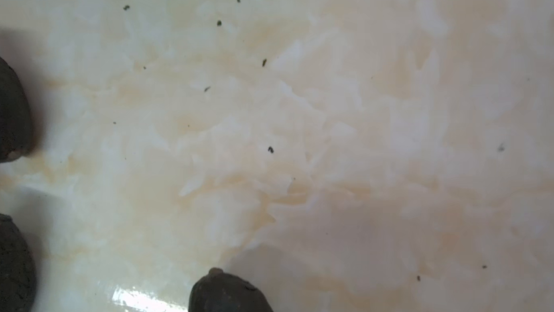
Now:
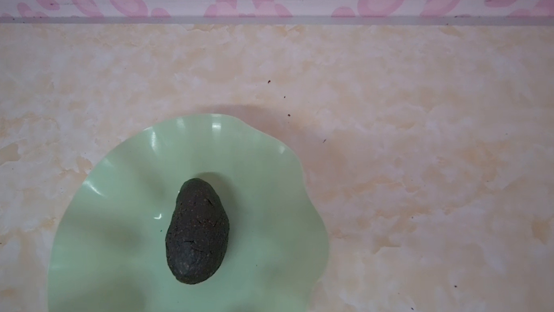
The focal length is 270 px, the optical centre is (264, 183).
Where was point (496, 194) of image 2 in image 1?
out of view
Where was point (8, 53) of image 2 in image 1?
out of view
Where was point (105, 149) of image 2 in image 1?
out of view
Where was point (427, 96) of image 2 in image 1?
out of view
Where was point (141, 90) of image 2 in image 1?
out of view
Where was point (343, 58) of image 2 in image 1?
out of view
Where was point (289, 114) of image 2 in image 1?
out of view
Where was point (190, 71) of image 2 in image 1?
out of view
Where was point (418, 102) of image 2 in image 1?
out of view
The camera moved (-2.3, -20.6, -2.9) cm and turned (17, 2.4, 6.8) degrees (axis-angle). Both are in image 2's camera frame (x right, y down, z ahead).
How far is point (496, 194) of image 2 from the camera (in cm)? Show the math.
In image 1: out of view, so can't triangulate
Estimated depth ≈ 26.1 cm
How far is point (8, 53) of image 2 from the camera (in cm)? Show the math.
In image 1: out of view, so can't triangulate
Estimated depth ≈ 42.1 cm
